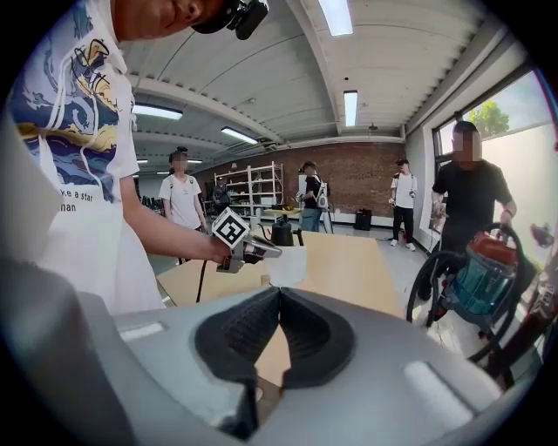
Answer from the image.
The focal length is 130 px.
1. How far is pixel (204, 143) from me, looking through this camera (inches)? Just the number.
137.0
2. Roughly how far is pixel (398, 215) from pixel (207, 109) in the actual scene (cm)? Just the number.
424.9
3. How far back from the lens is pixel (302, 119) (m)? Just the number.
2.730
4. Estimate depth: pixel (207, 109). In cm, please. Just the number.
174.2
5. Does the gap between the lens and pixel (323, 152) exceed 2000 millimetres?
Yes
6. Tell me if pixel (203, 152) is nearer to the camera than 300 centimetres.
No
